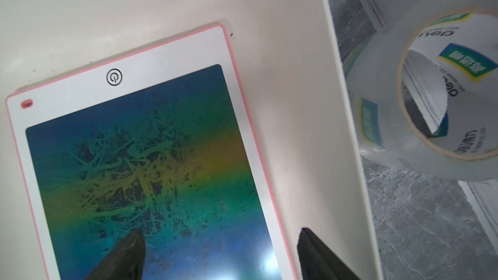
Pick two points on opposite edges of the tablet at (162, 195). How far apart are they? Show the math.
Physical size ≈ 19.0 cm
Edges: (37, 232), (263, 167)
Apparent size = √((263 − 37)² + (232 − 167)²) = 235 px
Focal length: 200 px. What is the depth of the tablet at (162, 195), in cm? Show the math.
Depth = focal length × physical size / apparent size = 200 × 19.0 / 235 = 16.2 cm
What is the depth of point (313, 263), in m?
0.081
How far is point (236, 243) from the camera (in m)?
0.159
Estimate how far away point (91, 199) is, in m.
0.160
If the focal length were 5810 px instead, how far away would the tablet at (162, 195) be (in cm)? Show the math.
Depth = focal length × physical size / apparent size = 5810 × 19.0 / 235 = 469.7 cm
